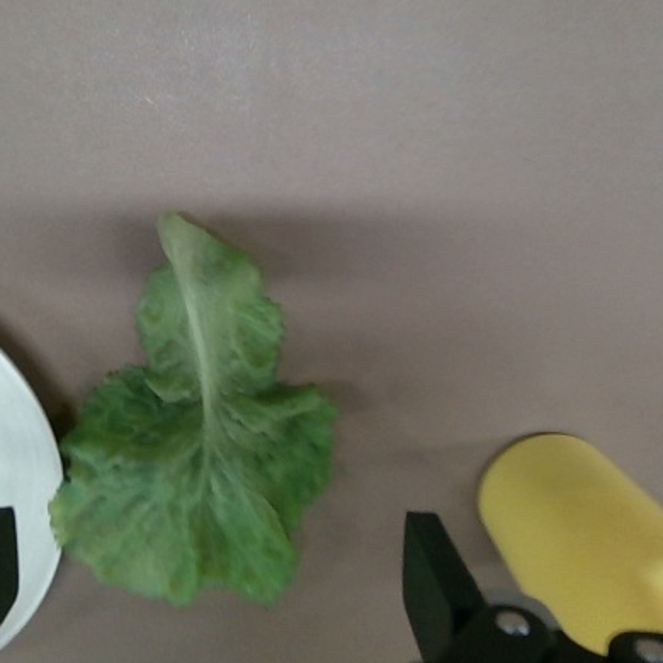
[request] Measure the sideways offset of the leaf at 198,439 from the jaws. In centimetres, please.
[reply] 1.5 cm left to line up with the leaf at 198,439.
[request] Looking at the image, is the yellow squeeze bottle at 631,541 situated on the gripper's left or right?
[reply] Right, no doubt.
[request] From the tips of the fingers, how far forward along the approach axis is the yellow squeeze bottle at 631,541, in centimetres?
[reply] 5.1 cm more.
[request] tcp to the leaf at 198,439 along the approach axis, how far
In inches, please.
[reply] Something like 4.6 in.
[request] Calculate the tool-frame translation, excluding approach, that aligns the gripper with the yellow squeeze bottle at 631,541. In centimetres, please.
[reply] The alignment correction needed for the yellow squeeze bottle at 631,541 in the gripper frame is 13.6 cm right and 3.2 cm down.
